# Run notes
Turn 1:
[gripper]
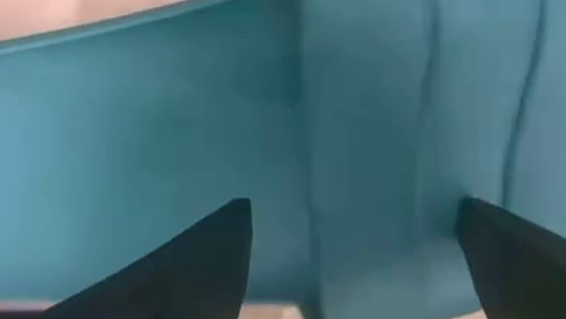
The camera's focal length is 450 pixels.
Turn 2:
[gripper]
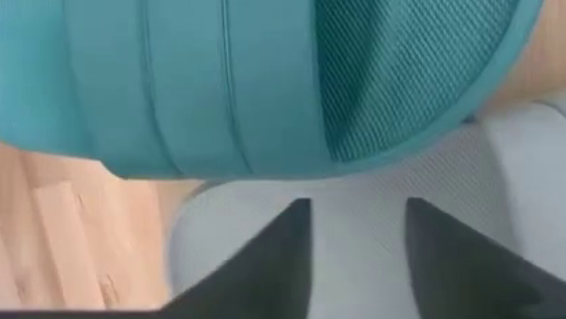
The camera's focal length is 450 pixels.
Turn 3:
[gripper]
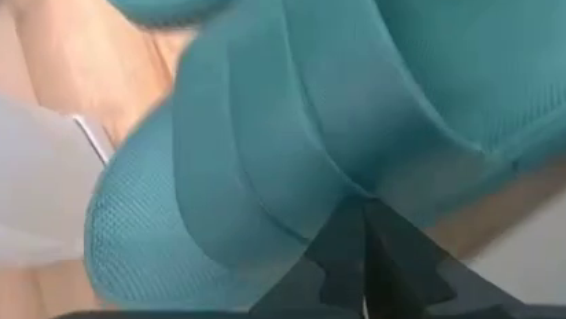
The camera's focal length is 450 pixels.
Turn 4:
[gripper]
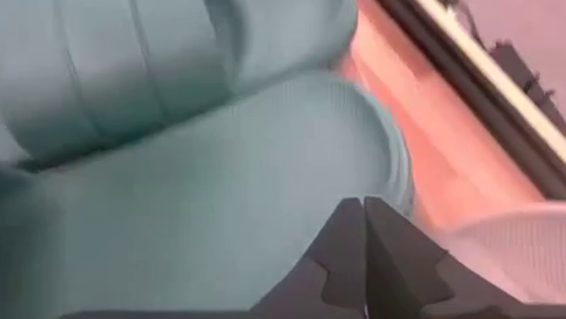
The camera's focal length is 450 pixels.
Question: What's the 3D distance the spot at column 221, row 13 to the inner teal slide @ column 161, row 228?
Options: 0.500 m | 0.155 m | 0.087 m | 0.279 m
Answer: 0.087 m

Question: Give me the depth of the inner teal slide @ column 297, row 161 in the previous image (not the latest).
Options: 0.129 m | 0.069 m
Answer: 0.129 m

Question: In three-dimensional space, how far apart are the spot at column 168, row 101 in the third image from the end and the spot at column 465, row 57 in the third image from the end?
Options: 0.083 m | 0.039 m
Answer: 0.083 m

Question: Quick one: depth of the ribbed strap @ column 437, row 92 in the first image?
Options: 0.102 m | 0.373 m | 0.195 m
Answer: 0.102 m

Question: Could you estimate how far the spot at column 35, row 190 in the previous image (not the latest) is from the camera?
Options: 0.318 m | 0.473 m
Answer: 0.318 m

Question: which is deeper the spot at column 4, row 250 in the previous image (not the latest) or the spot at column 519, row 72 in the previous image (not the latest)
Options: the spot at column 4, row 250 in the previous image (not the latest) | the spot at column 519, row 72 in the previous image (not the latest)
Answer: the spot at column 4, row 250 in the previous image (not the latest)

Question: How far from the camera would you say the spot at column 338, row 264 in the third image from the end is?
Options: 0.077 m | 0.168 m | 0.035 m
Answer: 0.168 m

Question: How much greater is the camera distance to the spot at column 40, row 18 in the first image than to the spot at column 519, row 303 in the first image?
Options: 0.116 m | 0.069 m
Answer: 0.069 m

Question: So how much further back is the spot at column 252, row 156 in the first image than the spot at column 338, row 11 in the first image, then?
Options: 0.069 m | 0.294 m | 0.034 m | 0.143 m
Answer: 0.034 m

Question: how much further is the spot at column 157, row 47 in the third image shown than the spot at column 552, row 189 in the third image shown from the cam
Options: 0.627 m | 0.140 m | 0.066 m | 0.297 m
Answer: 0.297 m

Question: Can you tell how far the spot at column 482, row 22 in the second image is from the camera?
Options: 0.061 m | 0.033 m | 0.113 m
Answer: 0.113 m

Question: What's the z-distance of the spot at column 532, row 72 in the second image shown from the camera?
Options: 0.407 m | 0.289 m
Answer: 0.289 m

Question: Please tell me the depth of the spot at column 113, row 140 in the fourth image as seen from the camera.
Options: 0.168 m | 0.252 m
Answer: 0.168 m

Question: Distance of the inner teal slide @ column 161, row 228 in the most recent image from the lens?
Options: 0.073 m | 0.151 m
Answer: 0.151 m

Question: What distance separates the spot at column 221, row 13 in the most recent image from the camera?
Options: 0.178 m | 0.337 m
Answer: 0.178 m

